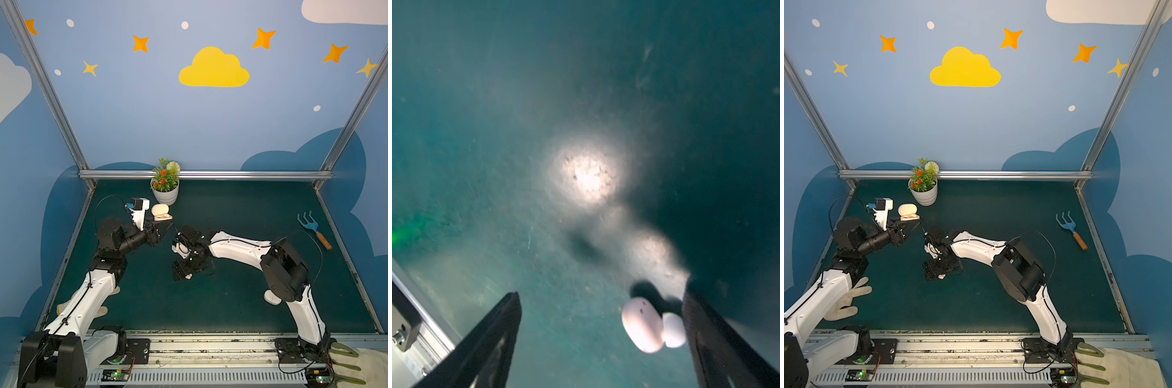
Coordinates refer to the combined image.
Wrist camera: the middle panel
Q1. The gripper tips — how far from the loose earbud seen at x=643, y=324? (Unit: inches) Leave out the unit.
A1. 0.9

